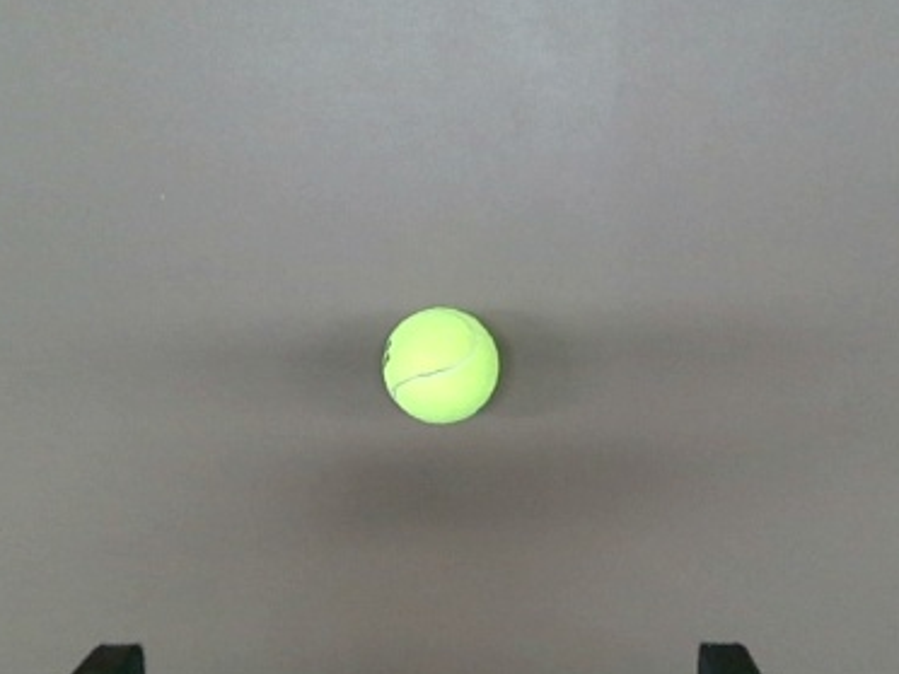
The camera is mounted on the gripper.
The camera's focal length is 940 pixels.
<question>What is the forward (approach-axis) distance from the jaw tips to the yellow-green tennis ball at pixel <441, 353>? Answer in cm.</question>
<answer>Approx. 33.8 cm.</answer>
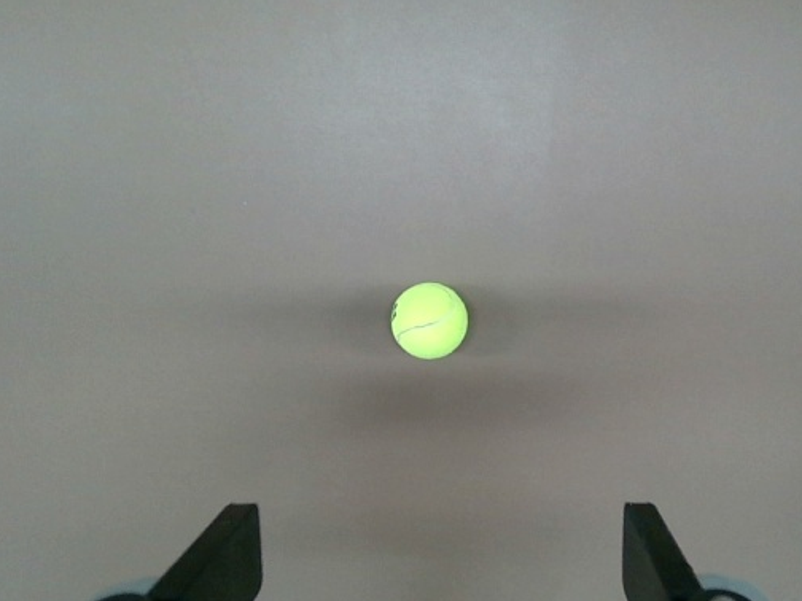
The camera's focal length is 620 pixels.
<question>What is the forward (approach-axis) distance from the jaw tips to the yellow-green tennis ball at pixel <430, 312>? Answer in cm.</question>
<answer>Approx. 33.7 cm.</answer>
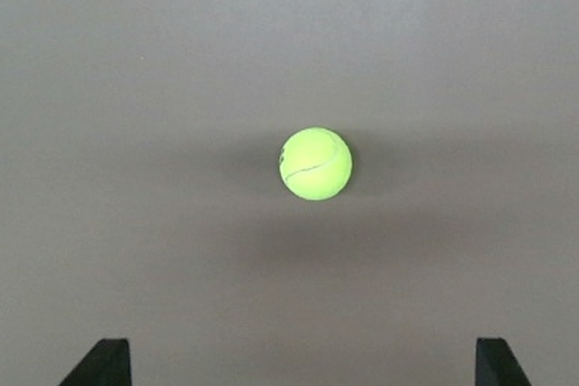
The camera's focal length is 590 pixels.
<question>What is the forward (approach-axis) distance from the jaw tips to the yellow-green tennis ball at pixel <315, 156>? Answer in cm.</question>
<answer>Approx. 33.7 cm.</answer>
